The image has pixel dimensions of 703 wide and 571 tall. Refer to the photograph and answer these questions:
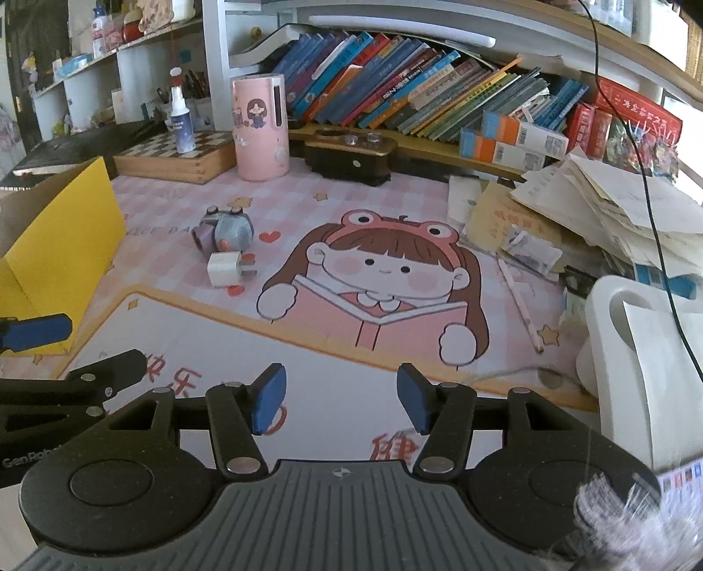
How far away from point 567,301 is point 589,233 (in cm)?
12.2

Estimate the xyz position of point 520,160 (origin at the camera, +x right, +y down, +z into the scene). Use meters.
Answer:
(0.285, -0.207, 0.431)

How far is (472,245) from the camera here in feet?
1.138

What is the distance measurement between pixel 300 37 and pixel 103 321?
56.5 centimetres

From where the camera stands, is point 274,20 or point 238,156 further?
point 274,20

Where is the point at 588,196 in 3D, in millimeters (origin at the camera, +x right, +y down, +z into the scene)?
(301, -115, 301)

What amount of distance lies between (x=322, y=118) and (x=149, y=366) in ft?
1.732

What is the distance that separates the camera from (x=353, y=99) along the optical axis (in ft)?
1.707

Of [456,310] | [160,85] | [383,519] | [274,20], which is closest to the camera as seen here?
[383,519]

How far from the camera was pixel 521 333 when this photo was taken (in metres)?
0.256

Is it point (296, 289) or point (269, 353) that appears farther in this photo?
point (296, 289)

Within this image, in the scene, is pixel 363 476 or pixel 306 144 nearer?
pixel 363 476

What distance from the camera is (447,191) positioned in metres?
0.449

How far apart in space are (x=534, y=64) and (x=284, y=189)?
471mm

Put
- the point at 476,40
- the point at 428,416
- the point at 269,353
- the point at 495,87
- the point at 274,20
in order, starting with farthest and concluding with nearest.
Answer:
the point at 274,20
the point at 495,87
the point at 476,40
the point at 269,353
the point at 428,416

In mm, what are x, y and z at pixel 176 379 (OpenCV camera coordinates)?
(-124, 66, 222)

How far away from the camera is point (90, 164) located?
0.276m

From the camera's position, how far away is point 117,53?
53.7 centimetres

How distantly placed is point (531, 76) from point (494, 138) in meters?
0.140

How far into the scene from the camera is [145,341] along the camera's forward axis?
9.71 inches

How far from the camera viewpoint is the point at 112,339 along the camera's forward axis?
0.245 m

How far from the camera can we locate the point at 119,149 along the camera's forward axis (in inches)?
21.62

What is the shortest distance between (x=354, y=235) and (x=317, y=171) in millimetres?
181
